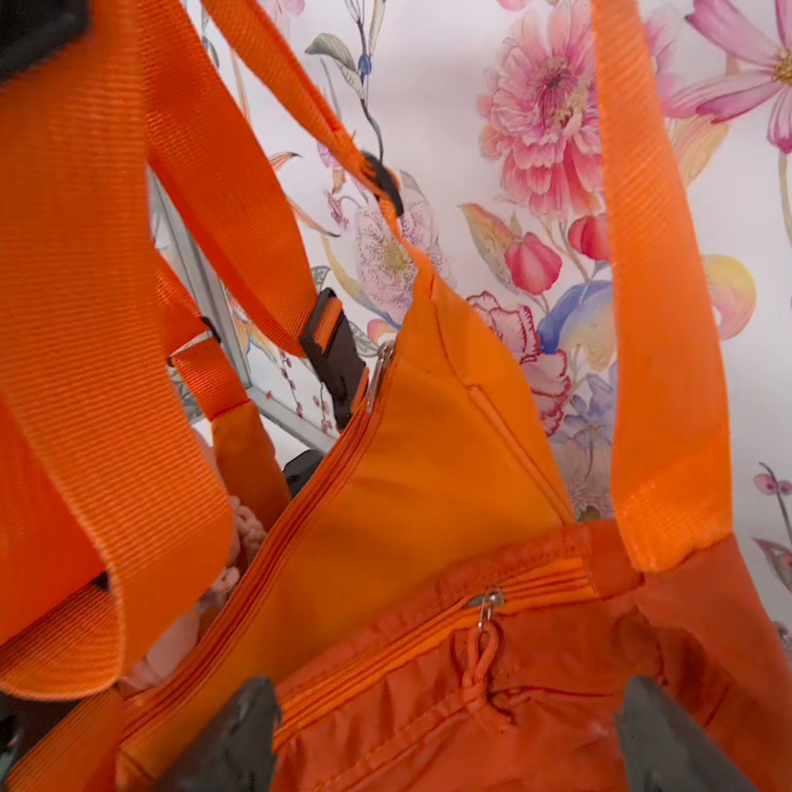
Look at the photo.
[request] I want to know the distance between the gripper fingertips and the orange bag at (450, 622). (in mm) No need to be exact.
[reply] Approximately 157 millimetres.
